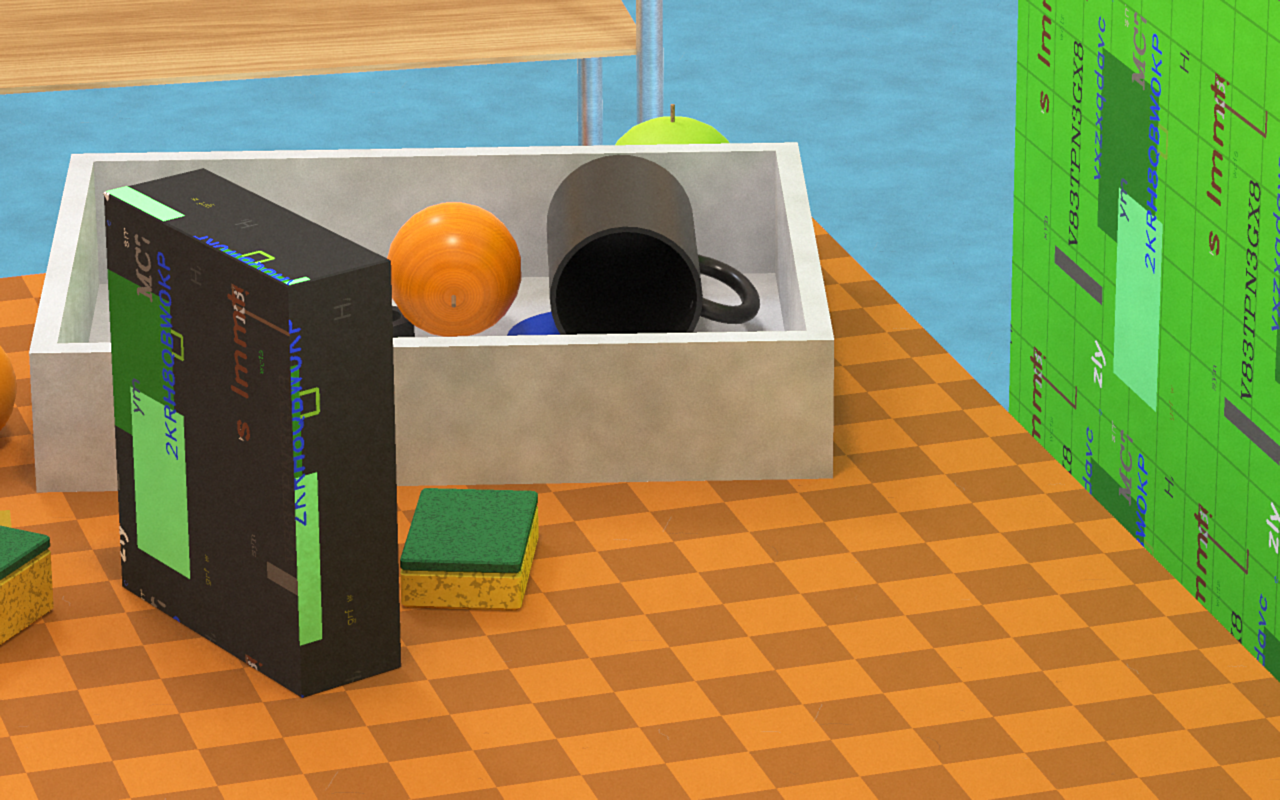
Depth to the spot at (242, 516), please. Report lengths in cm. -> about 235 centimetres
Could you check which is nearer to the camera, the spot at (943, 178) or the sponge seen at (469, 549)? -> the sponge seen at (469, 549)
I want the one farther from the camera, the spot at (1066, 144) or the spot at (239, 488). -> the spot at (1066, 144)
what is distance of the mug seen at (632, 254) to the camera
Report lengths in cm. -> about 280 centimetres
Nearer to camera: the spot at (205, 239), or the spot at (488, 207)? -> the spot at (205, 239)
